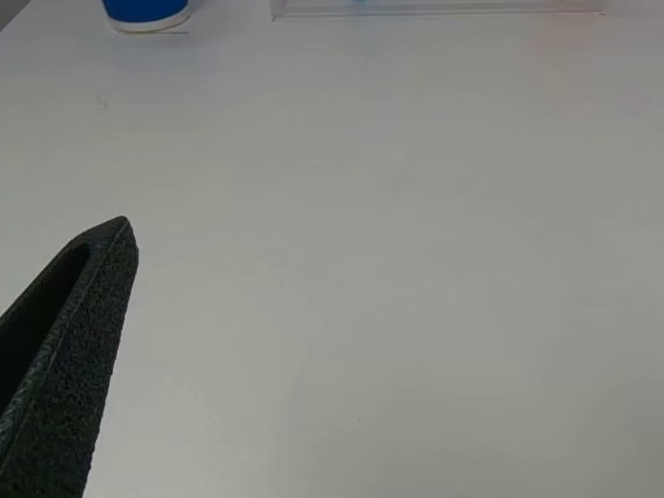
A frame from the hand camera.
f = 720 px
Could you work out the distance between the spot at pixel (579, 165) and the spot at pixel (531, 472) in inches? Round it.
The real-world distance between the spot at pixel (579, 165) and the spot at pixel (531, 472) is approximately 7 inches.
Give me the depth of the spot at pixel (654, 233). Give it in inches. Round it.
The spot at pixel (654, 233) lies at roughly 13 inches from the camera.
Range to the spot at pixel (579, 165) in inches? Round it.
In this image, the depth of the spot at pixel (579, 165) is roughly 15 inches.
